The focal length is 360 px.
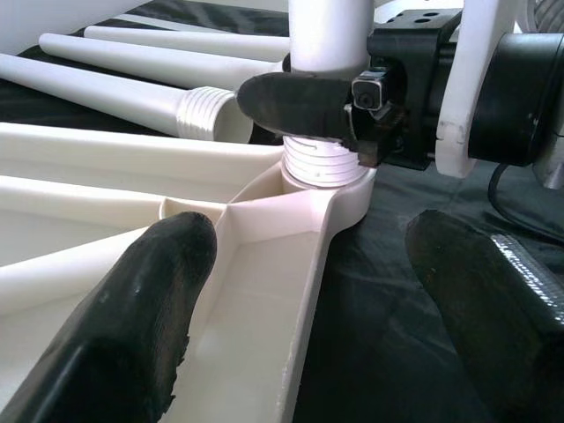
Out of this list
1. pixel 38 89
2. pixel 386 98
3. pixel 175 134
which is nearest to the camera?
pixel 386 98

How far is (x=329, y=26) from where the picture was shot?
0.462 ft

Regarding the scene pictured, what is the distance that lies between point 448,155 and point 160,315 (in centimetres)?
11.0

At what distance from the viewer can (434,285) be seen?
0.290ft

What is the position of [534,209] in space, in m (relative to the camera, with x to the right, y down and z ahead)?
(0.176, 0.000, 0.247)

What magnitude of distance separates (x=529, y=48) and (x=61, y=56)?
528mm

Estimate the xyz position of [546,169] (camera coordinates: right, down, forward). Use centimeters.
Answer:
(9.0, -1.4, 12.0)

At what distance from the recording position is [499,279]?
0.066 metres

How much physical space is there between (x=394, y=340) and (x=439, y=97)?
0.421 feet

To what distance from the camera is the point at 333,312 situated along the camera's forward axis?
202 millimetres

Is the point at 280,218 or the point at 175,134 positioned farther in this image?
the point at 175,134

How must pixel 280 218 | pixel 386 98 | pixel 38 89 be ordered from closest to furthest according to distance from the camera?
1. pixel 386 98
2. pixel 280 218
3. pixel 38 89

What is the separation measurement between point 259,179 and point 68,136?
14.1cm

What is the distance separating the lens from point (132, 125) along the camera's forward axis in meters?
0.323

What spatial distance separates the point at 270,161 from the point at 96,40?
1.135ft

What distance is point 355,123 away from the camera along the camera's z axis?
0.133m

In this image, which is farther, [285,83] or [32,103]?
[32,103]

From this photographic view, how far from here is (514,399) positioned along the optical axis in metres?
0.062

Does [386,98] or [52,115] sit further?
[52,115]

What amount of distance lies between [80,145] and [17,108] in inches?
7.13

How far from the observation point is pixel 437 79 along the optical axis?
0.121 metres

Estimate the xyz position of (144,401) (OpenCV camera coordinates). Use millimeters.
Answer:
(-24, 33, 61)

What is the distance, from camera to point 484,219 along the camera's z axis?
0.245m
